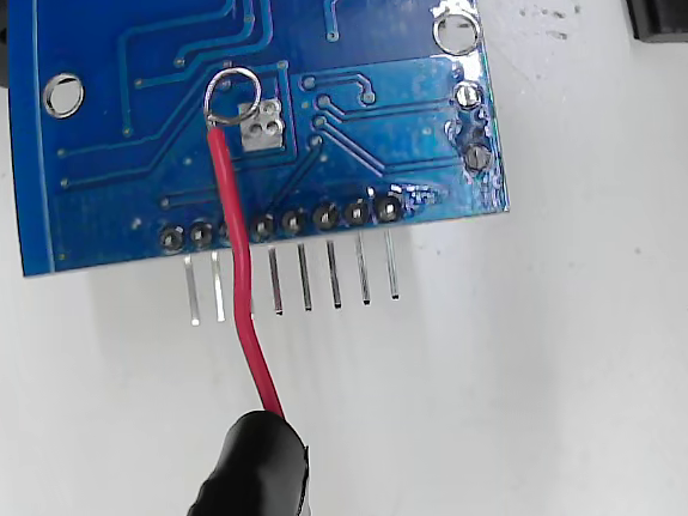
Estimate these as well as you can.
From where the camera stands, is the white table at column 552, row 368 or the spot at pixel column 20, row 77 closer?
The spot at pixel column 20, row 77 is nearer the lens.

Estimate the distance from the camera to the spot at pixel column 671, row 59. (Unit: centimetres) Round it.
Roughly 22 cm from the viewpoint.

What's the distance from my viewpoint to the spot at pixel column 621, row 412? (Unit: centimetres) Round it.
The camera is 22 cm from the spot at pixel column 621, row 412.

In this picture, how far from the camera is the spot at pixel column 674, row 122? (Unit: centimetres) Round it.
It's 22 cm away.

